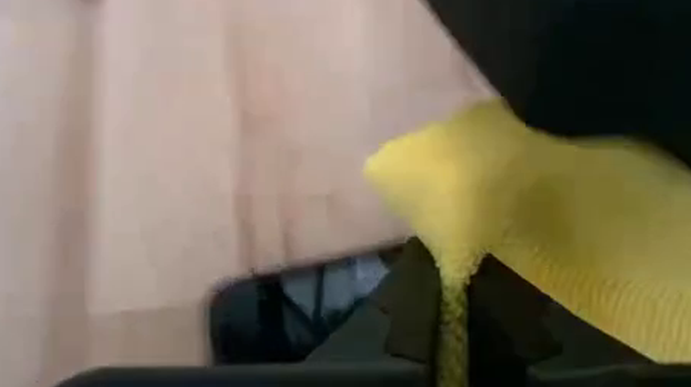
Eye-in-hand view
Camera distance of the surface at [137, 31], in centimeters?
Approximately 18.0 centimeters.
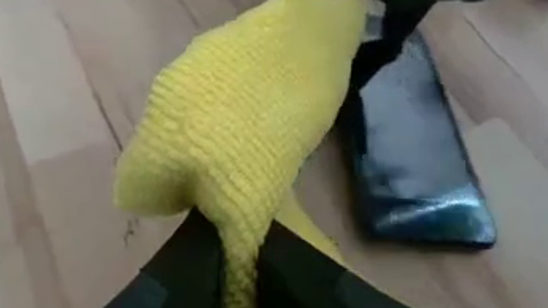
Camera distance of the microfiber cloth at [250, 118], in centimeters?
Approximately 10.2 centimeters.
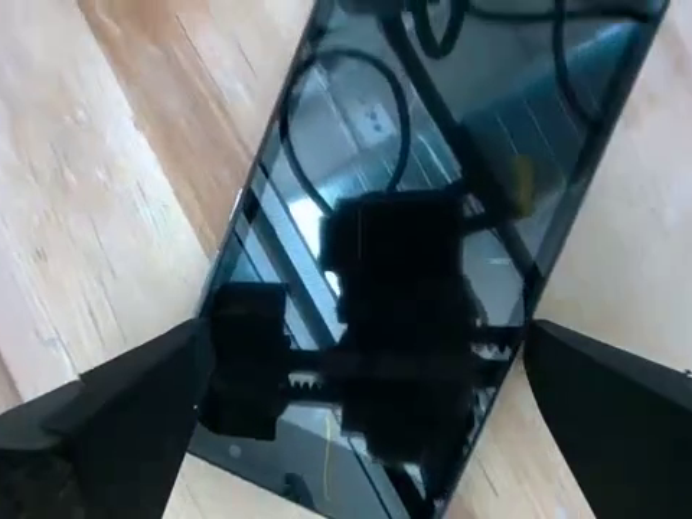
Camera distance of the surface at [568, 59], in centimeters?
Approximately 10.5 centimeters.
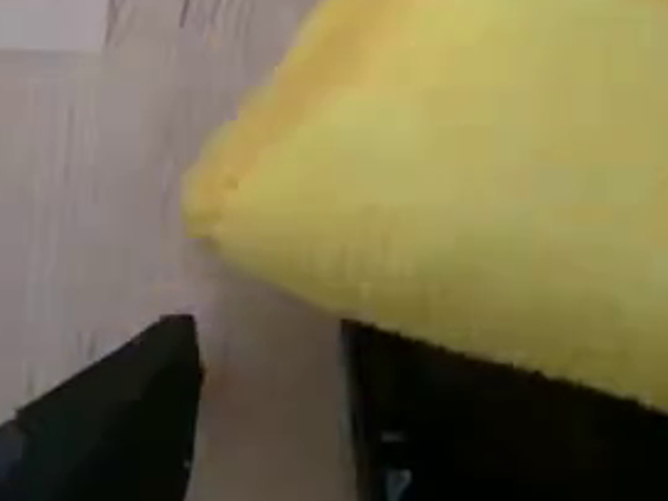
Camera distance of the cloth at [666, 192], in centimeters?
Approximately 7.9 centimeters.
